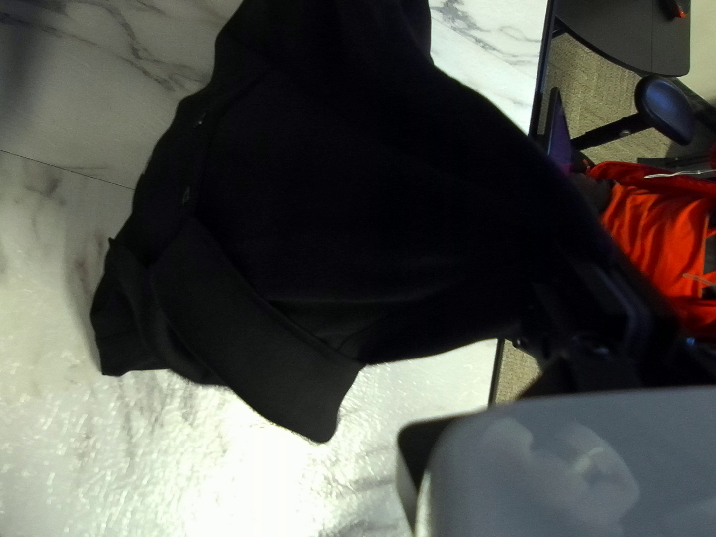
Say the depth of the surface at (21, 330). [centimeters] 42.4
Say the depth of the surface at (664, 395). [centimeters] 7.7
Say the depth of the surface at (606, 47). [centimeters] 115.4
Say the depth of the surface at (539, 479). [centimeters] 6.6
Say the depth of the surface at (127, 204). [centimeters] 46.9
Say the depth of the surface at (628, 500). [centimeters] 6.3
